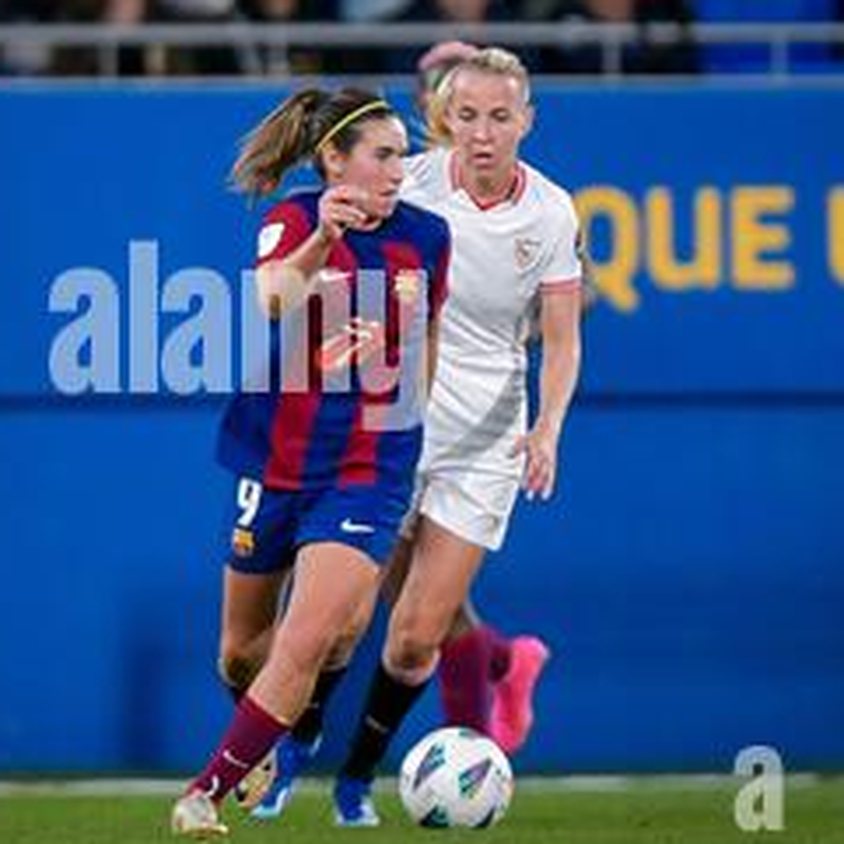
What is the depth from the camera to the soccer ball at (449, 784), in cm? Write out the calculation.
Opposite edges: (397, 782), (514, 782)
Real size parallel to the image plane ≈ 34.1 cm
Size in pixels = 514 - 397 = 117 px
Focal length ≈ 4170 px
Depth = focal length × real size / size in pixels = 4170 × 34.1 / 117 = 1215.4 cm
